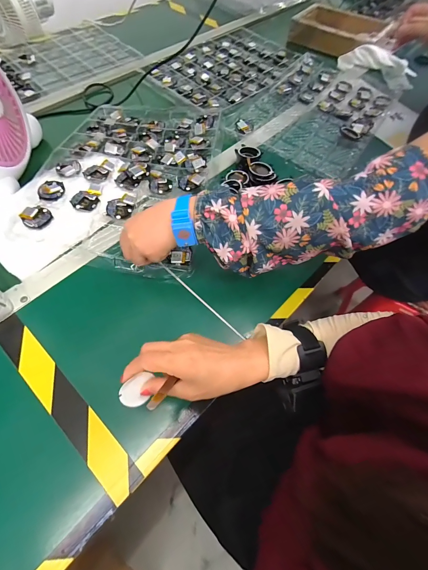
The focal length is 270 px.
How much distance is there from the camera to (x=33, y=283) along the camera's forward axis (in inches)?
17.19

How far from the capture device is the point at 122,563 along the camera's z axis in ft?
2.641

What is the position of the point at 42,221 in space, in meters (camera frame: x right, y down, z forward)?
(-0.278, -0.103, 0.445)

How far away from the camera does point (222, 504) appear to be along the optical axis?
0.476m

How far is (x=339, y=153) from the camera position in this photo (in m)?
0.612

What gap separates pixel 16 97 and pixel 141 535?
1187 millimetres

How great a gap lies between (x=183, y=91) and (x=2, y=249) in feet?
1.933

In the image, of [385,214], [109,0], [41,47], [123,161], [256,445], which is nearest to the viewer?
[385,214]

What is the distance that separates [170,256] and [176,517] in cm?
90.3

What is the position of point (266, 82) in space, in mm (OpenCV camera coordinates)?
(142, -546, 734)

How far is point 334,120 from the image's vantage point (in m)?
0.660

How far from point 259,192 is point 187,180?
224 millimetres

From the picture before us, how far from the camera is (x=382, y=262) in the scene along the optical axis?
0.683 meters

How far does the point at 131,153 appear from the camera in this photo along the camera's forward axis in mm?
549

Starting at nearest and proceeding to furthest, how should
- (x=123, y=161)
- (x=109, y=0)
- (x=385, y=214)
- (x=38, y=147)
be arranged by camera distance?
(x=385, y=214) < (x=123, y=161) < (x=38, y=147) < (x=109, y=0)

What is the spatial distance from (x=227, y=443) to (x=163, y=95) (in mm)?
809

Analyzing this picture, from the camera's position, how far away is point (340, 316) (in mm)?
342

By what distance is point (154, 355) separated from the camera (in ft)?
0.906

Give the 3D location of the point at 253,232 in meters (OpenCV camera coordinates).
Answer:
(0.048, -0.064, 0.331)

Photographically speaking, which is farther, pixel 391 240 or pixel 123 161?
pixel 123 161

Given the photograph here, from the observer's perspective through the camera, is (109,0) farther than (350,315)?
Yes

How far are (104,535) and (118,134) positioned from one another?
109.1 centimetres

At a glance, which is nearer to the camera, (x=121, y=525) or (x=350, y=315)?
(x=350, y=315)
